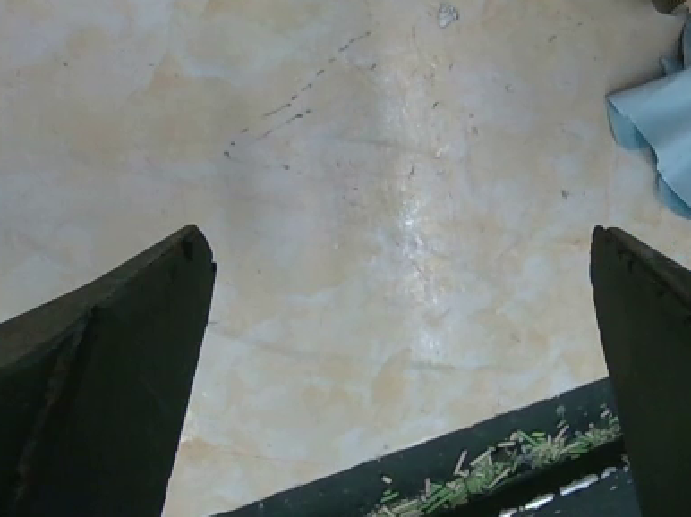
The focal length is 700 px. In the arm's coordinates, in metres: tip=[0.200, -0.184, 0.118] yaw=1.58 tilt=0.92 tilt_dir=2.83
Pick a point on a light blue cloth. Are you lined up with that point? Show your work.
Light blue cloth: pixel (681, 115)
Where the gripper would land if lowered straight down: (292, 205)
Error right in the image ≈ 0.165 m
Error up in the image ≈ 0.034 m
Image right, in the arm's axes = (cos(yaw), sin(yaw)) = (cos(1.58), sin(1.58)) = (-0.009, 1.000)
Image up, in the arm's axes = (-sin(yaw), cos(yaw)) = (-1.000, -0.009)
Move = error right × image right + error up × image up = 0.165 × (-0.009, 1.000) + 0.034 × (-1.000, -0.009) = (-0.035, 0.165) m
Target = tip + move = (0.200, -0.184) + (-0.035, 0.165) = (0.165, -0.019) m
Length of the move = √((-0.035)² + 0.165²) = 0.169 m
Lined up (within 0.02 m)? 0.169 ≥ 0.02, so no
